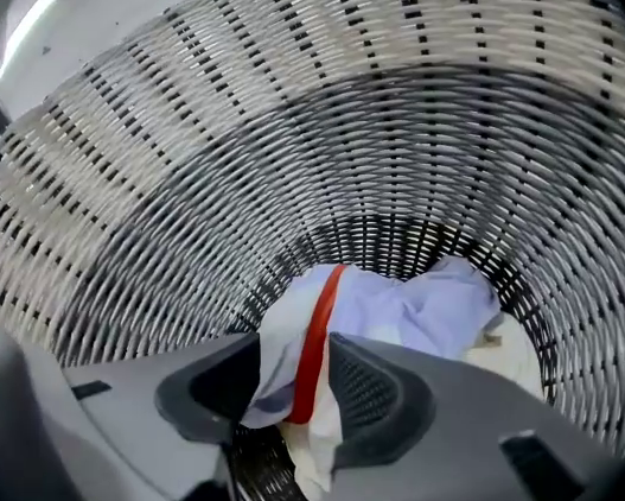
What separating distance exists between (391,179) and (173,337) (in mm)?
262

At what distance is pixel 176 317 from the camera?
5.36 inches

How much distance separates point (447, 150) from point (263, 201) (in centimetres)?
17.6

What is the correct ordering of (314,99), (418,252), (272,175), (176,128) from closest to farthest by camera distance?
(176,128) < (314,99) < (272,175) < (418,252)

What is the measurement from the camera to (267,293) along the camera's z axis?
226mm

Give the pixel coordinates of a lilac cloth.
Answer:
[432, 308]

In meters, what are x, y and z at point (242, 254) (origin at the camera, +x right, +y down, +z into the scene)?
(-0.076, 0.005, 0.188)

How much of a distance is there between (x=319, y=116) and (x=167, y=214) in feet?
0.523

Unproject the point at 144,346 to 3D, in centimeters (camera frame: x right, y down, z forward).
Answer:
(-14.0, 8.2, 10.4)

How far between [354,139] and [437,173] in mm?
82

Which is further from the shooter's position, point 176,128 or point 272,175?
point 272,175

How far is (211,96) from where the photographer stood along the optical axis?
0.108 metres

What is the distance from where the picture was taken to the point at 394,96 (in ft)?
0.355

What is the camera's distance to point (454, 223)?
0.158m

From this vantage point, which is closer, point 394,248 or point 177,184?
point 177,184

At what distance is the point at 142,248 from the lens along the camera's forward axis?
0.111m

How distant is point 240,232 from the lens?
0.584 feet

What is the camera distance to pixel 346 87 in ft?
0.377
